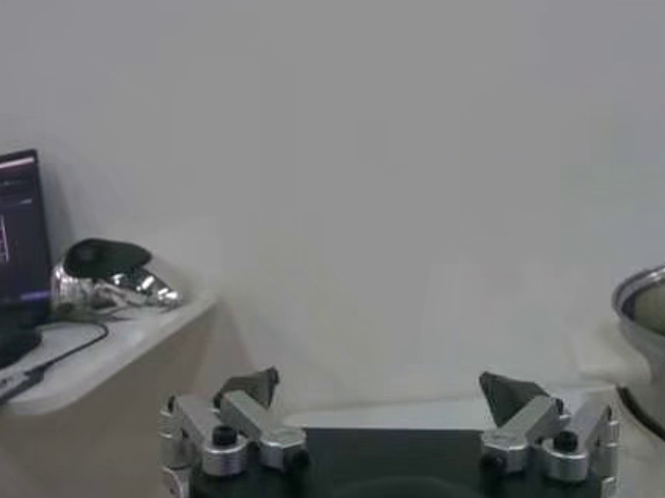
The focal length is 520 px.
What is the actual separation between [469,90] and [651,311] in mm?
372

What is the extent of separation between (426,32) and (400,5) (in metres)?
0.05

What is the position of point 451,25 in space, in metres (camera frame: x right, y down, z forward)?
(0.158, -0.294, 0.676)

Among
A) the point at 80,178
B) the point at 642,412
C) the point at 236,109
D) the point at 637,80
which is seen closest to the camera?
the point at 642,412

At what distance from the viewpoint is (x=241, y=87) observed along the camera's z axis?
0.75m

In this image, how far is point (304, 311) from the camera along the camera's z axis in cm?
77.9

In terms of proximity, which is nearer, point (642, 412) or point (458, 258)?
point (642, 412)

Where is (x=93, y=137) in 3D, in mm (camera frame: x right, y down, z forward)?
(-365, -171, 811)

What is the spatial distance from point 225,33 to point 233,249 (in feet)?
1.01

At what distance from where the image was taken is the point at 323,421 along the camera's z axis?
75.5 centimetres

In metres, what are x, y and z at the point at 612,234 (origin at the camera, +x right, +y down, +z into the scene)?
(0.374, -0.019, 0.668)

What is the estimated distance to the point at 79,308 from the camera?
0.74 m

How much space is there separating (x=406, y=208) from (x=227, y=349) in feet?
1.17

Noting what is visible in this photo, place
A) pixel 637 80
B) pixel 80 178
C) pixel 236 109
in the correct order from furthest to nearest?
1. pixel 80 178
2. pixel 236 109
3. pixel 637 80

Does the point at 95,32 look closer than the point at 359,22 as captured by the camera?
No

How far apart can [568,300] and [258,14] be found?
0.59m

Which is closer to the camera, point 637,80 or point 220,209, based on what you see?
point 637,80

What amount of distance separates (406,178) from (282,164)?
180 mm

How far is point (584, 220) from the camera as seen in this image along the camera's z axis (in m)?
0.67

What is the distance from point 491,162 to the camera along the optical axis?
68.9cm

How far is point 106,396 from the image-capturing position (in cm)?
88.2

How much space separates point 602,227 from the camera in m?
0.67

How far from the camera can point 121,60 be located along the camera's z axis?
0.78m
